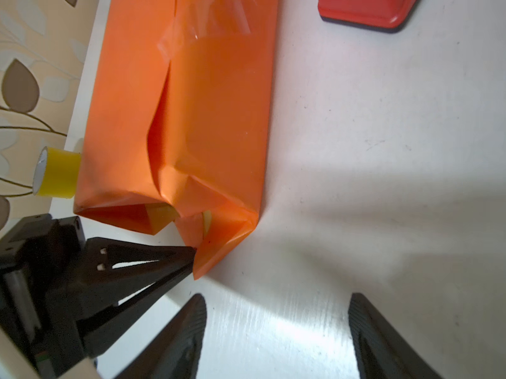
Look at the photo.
From the end effector fingertips to the red tape dispenser seen at (379, 15) it is 6.1 in.
